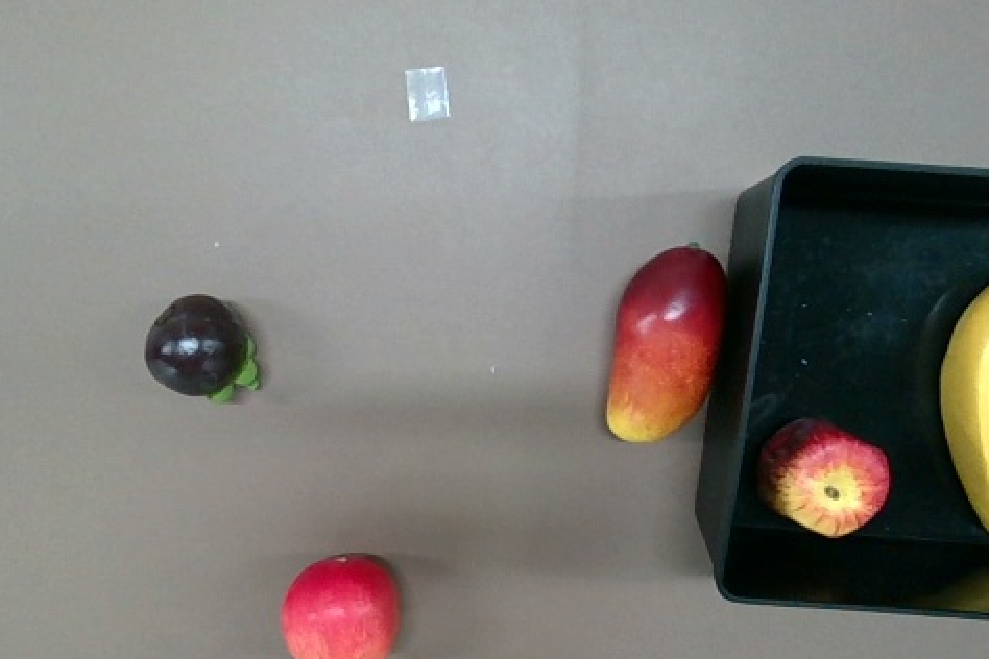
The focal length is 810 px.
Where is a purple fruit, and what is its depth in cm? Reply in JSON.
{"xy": [199, 349], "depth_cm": 47.8}
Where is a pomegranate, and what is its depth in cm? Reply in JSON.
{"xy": [345, 616], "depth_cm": 50.3}
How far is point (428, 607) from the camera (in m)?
0.569
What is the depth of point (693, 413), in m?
0.490
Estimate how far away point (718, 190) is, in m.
0.494
